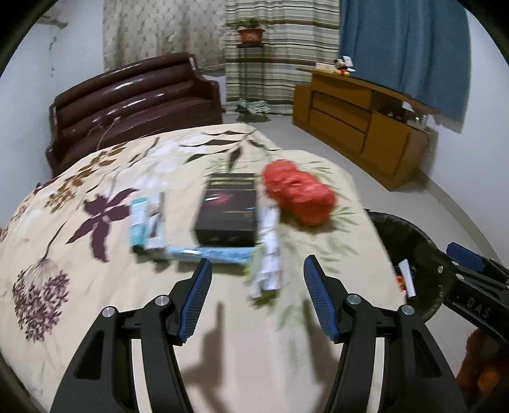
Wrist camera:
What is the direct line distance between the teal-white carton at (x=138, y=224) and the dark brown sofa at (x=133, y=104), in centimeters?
216.5 centimeters

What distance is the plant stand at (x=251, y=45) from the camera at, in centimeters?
150.4 centimeters

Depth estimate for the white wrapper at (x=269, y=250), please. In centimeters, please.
15.2 centimeters

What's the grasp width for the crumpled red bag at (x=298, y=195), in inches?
1.8 inches

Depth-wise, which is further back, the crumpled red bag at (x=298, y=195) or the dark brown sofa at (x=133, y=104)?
the dark brown sofa

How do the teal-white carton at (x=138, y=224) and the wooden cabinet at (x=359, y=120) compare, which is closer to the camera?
the teal-white carton

